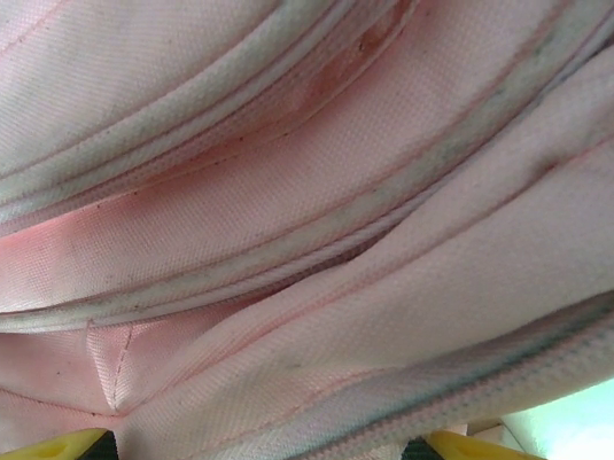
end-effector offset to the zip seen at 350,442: 1.6 cm to the right; 1.2 cm up; 1.0 cm back.
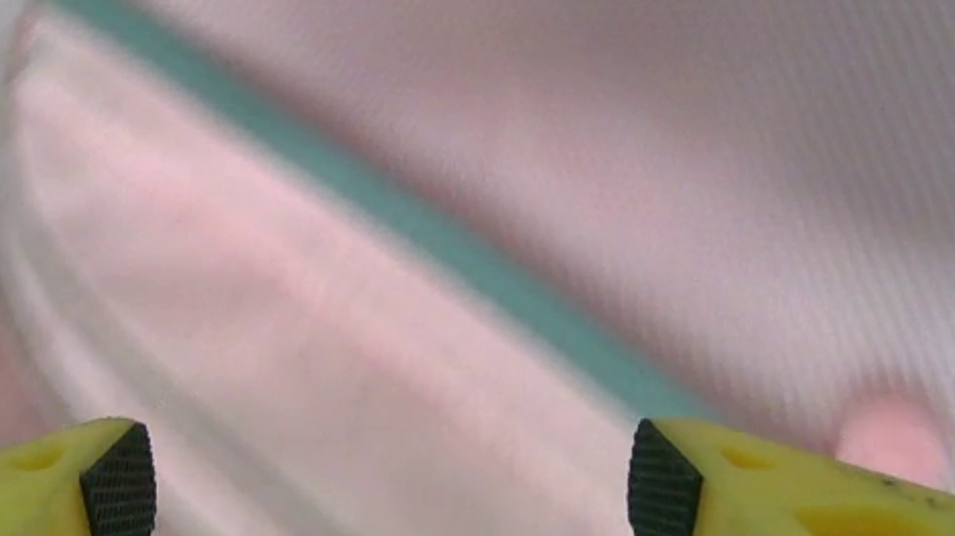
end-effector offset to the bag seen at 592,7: 3.3 cm to the right; 3.8 cm up; 5.8 cm forward.
